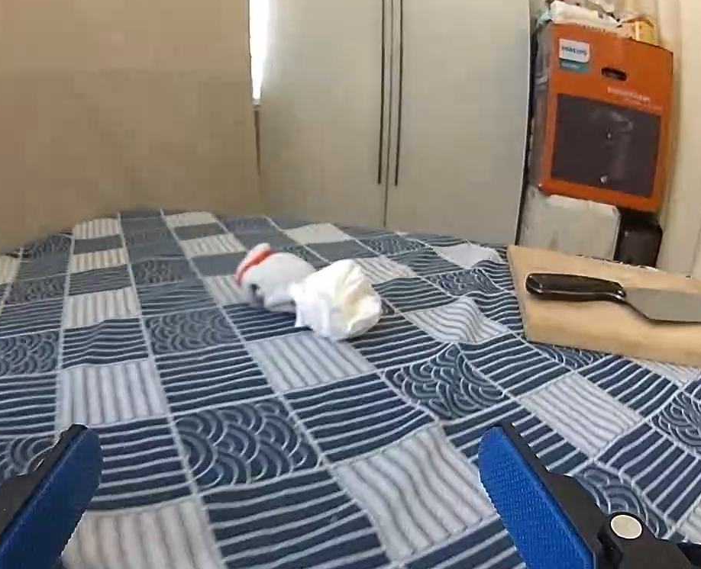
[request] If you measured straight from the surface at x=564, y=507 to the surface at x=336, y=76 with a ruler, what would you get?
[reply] Estimated: 172.0 cm.
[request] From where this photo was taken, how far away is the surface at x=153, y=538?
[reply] It's roughly 18.3 cm from the lens.
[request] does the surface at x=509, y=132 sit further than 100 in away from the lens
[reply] No
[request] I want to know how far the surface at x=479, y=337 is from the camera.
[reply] Roughly 40.3 cm from the viewpoint.
